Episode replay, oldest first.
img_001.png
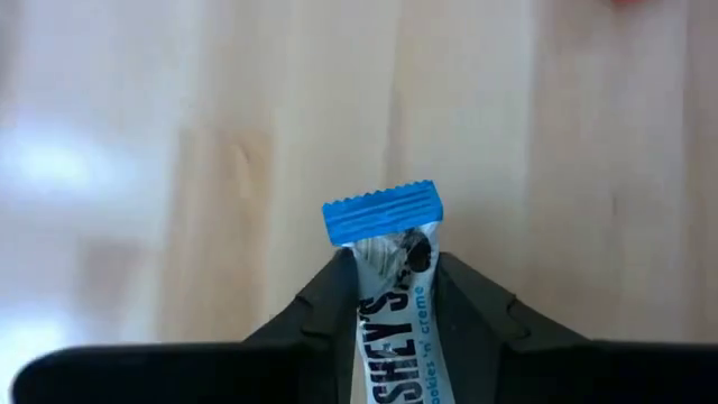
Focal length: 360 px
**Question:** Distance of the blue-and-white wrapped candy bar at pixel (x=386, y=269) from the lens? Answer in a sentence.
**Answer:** Seen from the camera, the blue-and-white wrapped candy bar at pixel (x=386, y=269) lies at a depth of 9.4 centimetres.

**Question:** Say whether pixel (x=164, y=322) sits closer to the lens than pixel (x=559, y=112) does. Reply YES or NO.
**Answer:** NO

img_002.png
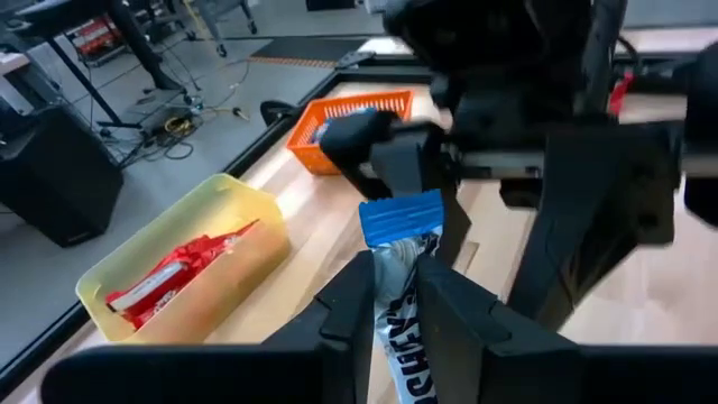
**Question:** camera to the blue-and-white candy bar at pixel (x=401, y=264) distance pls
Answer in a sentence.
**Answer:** The blue-and-white candy bar at pixel (x=401, y=264) has a depth from the camera of 10.3 centimetres.

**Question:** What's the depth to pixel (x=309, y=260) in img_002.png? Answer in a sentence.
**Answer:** The z-distance from the camera to pixel (x=309, y=260) in img_002.png is 38.6 centimetres.

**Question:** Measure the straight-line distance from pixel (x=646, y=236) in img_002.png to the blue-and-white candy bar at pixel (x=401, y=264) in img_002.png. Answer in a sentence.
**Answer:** The actual distance between pixel (x=646, y=236) in img_002.png and the blue-and-white candy bar at pixel (x=401, y=264) in img_002.png is close to 9.0 centimetres.

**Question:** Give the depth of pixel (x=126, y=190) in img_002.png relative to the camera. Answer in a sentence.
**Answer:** Relative to the camera, pixel (x=126, y=190) in img_002.png sits at a depth of 239.9 centimetres.

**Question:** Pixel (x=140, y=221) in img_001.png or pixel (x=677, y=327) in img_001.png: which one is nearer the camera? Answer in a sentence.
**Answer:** Comparing pixel (x=140, y=221) in img_001.png and pixel (x=677, y=327) in img_001.png, the smaller distance from the camera belongs to pixel (x=677, y=327) in img_001.png.

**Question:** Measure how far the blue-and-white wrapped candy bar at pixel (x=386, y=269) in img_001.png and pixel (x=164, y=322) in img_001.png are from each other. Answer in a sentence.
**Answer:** The segment joining the blue-and-white wrapped candy bar at pixel (x=386, y=269) in img_001.png and pixel (x=164, y=322) in img_001.png has a length of 9.8 centimetres.

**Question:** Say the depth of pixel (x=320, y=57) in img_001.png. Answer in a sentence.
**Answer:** Looking through the camera, pixel (x=320, y=57) in img_001.png is about 13.3 centimetres away.

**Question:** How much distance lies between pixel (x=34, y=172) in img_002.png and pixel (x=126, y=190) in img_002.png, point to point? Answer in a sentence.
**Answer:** A string stretched from pixel (x=34, y=172) in img_002.png to pixel (x=126, y=190) in img_002.png would measure 61.7 centimetres.

